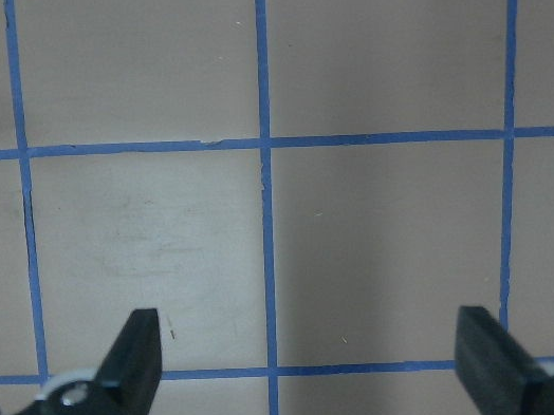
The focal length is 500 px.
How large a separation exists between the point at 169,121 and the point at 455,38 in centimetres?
28.5

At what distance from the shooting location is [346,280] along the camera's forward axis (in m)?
0.50

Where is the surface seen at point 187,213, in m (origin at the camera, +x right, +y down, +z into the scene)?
(-0.089, 0.006, 0.491)

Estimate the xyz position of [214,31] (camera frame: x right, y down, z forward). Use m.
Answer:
(-0.060, -0.168, 0.466)

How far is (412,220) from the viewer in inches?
19.44

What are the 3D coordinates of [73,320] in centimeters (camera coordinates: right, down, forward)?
(-20.8, 11.6, 50.6)

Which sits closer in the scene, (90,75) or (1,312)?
(90,75)

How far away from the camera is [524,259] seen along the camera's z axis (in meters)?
0.50

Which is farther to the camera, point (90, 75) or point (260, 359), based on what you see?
point (260, 359)

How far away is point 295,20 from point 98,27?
0.19 metres

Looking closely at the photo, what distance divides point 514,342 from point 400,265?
0.39 meters

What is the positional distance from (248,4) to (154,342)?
15.63 inches

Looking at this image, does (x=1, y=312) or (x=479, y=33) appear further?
(x=1, y=312)

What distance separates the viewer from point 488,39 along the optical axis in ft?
1.54

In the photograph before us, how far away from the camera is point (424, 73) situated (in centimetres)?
47.3

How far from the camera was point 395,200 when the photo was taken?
1.610ft

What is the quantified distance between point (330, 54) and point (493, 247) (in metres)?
0.25

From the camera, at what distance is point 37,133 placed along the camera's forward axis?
0.48 m

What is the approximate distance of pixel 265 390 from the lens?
0.52 meters

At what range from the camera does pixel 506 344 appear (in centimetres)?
12.0

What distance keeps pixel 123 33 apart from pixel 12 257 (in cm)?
24.9
